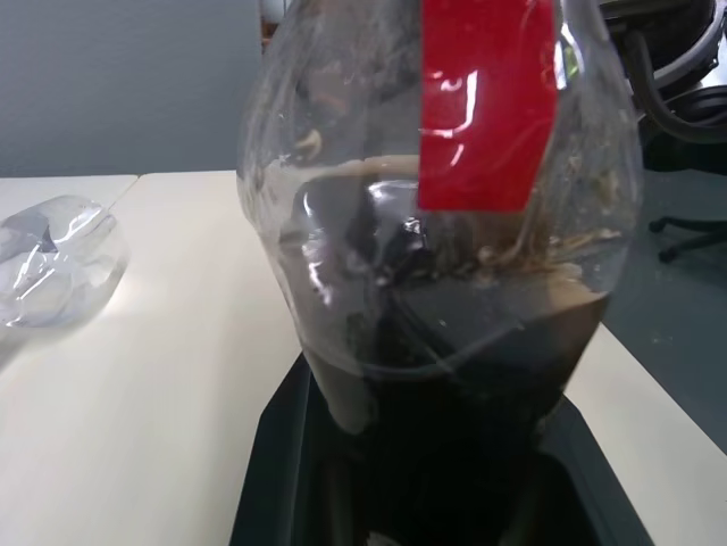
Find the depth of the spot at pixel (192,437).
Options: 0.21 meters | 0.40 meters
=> 0.21 meters
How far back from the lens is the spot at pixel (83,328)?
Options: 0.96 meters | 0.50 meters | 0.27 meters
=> 0.27 meters
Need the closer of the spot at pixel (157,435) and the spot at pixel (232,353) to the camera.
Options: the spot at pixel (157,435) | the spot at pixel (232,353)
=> the spot at pixel (157,435)
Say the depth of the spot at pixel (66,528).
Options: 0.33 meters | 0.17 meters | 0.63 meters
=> 0.17 meters
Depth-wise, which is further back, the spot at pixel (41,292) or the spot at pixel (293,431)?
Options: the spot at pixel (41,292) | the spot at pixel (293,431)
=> the spot at pixel (41,292)
